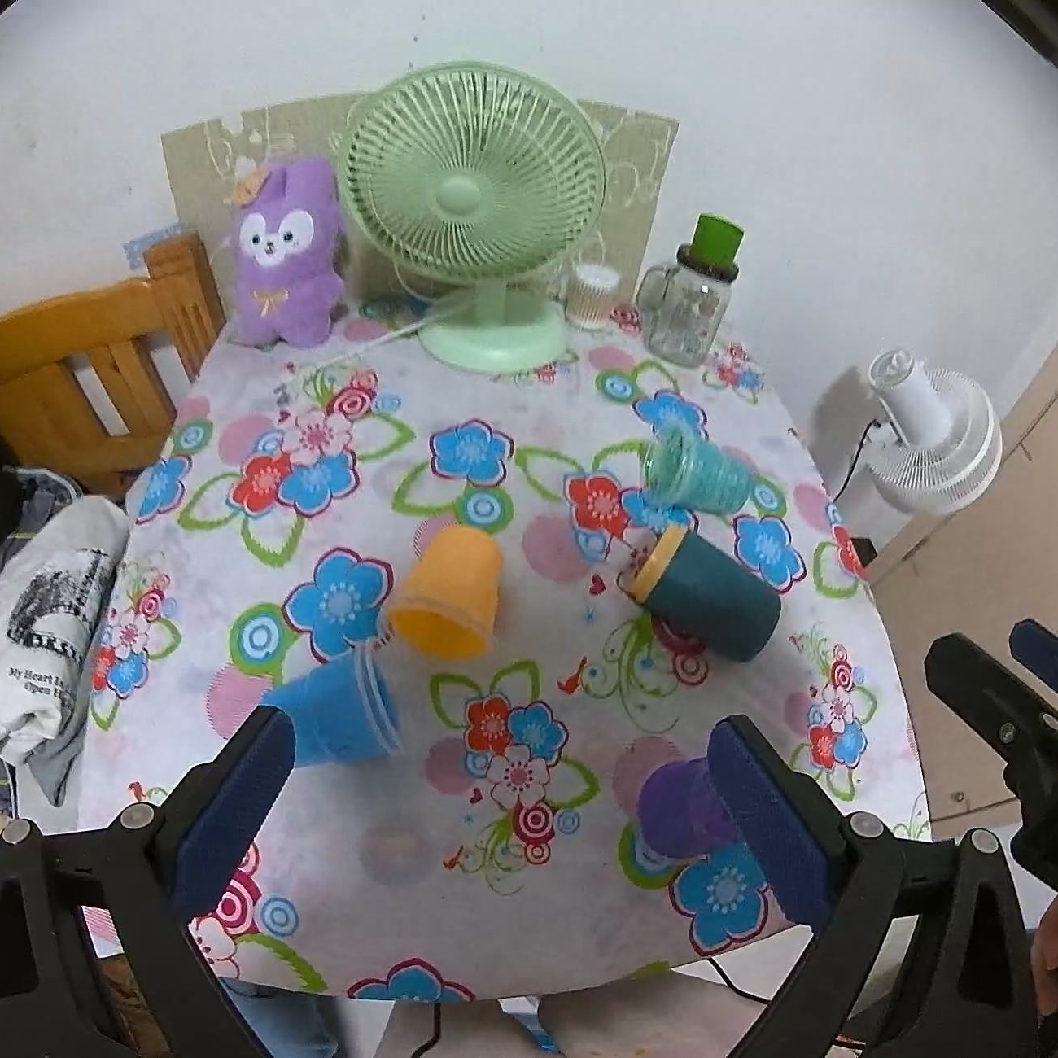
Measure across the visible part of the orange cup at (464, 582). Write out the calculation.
Actual size ≈ 9.5 cm
Edge pixels: (421, 654), (492, 537)
Apparent size = √((492 − 421)² + (654 − 537)²) = 137 px
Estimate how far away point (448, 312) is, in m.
0.52
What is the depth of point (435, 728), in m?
0.32
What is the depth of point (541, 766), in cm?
31.1
